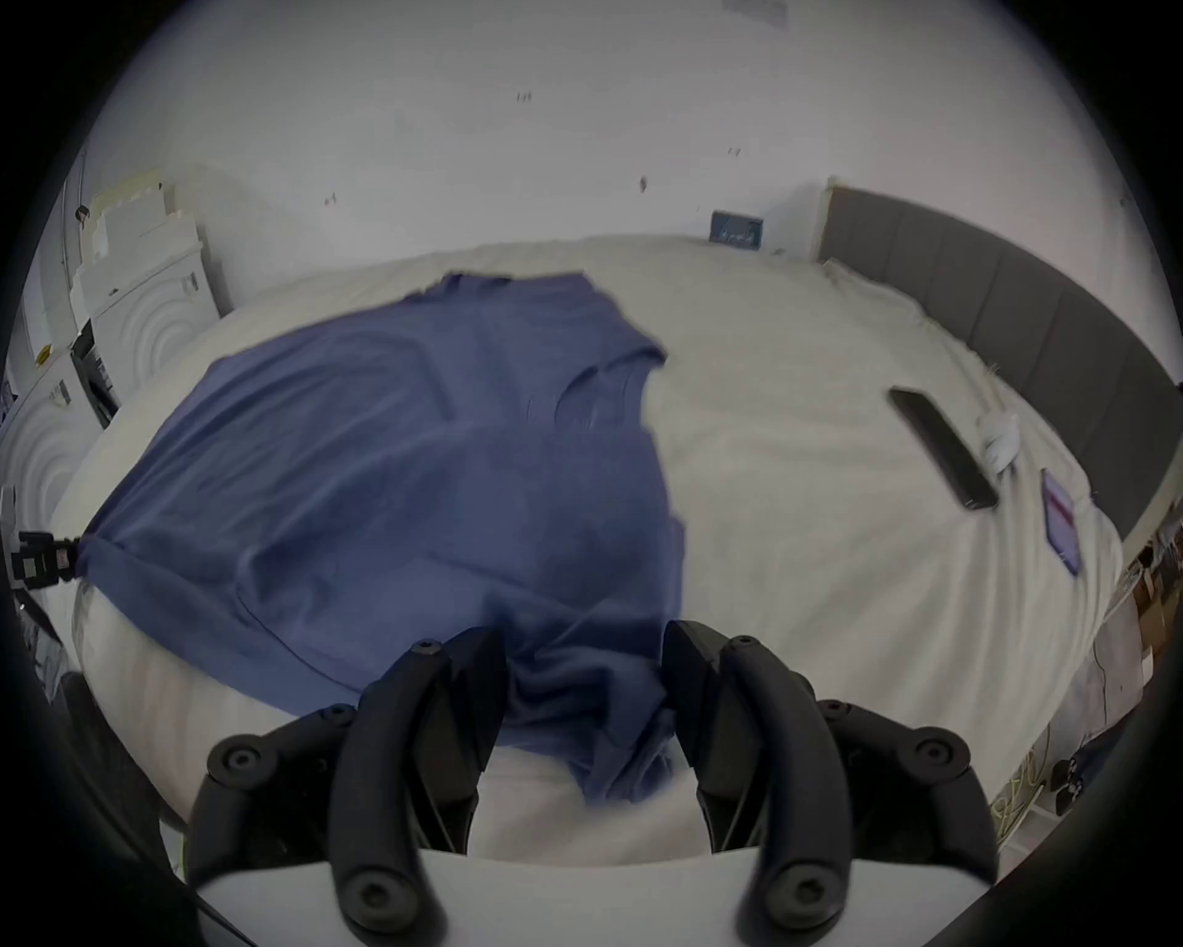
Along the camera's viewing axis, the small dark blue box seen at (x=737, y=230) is 88.5 centimeters out.
